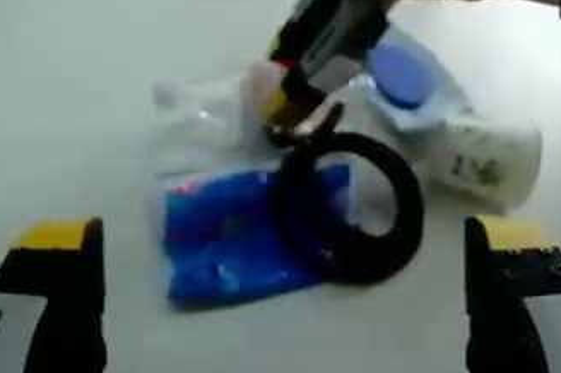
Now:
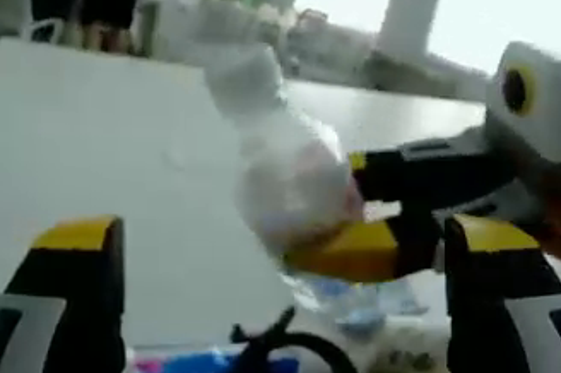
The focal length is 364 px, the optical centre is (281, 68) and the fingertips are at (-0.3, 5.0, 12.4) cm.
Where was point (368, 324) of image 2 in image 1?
[426, 128]
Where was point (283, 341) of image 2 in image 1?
[331, 145]
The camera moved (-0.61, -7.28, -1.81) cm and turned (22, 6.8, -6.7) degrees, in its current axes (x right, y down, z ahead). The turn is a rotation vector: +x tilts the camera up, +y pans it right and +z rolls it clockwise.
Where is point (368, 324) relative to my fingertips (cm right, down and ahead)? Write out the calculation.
Same point in image 1: (426, 128)
Lens distortion: too large to triangulate
Estimated depth ≈ 28.2 cm
Right of the camera ≈ 8.5 cm
Down from the camera ≈ 24.8 cm
From the fingertips = (right, down, depth) − fingertips = (8.5, 24.8, 28.2) − (-0.3, 5.0, 12.4) = (8.8, 19.8, 15.8) cm
Between the fingers? no
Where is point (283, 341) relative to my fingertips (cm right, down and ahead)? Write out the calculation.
Same point in image 1: (331, 145)
Lens distortion: too large to triangulate
Estimated depth ≈ 23.0 cm
Right of the camera ≈ 0.1 cm
Down from the camera ≈ 21.7 cm
From the fingertips = (right, down, depth) − fingertips = (0.1, 21.7, 23.0) − (-0.3, 5.0, 12.4) = (0.4, 16.7, 10.6) cm
Between the fingers? no
